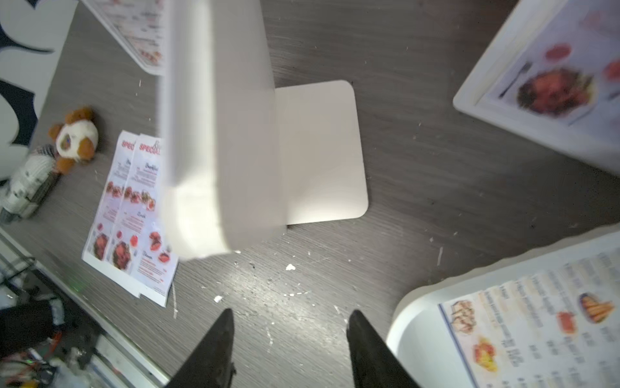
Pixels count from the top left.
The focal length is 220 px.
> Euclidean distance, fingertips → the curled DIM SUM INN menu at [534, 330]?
Approximately 218 mm.
